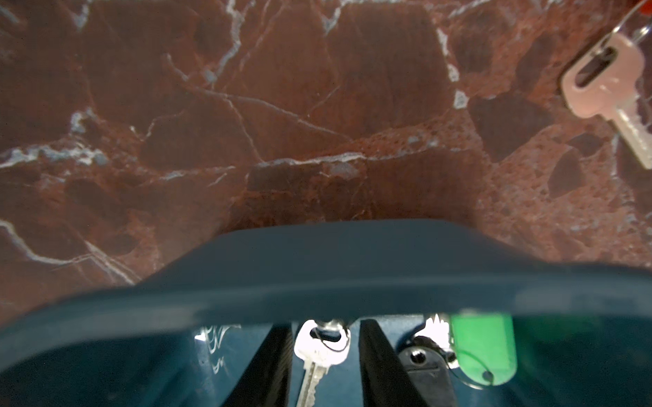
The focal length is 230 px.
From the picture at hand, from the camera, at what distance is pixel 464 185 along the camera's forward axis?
0.313ft

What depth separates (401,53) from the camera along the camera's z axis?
0.085 meters

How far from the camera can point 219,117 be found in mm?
90

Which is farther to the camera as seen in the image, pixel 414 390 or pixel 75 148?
pixel 75 148

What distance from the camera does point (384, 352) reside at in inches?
2.94

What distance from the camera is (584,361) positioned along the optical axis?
7.3 centimetres

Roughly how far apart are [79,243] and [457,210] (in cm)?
16.4

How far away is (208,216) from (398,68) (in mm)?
93

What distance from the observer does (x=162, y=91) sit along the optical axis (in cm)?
8.8

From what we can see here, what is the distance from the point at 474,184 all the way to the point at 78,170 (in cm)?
16.2

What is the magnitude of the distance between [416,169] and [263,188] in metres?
0.062

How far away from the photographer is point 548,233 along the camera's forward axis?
10.0 centimetres

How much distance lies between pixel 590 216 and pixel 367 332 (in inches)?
4.11

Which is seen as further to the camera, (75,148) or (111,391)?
(75,148)

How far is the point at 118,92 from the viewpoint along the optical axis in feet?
0.289

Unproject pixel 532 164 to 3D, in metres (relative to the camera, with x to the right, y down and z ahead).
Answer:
(0.082, -0.015, 0.093)

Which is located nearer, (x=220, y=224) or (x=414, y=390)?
(x=414, y=390)

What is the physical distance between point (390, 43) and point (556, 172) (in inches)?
3.23

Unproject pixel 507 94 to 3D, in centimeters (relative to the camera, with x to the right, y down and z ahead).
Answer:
(6.8, -3.8, 8.8)

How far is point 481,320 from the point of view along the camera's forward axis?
0.100 m

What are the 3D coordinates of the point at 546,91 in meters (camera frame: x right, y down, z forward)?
(0.083, -0.039, 0.087)
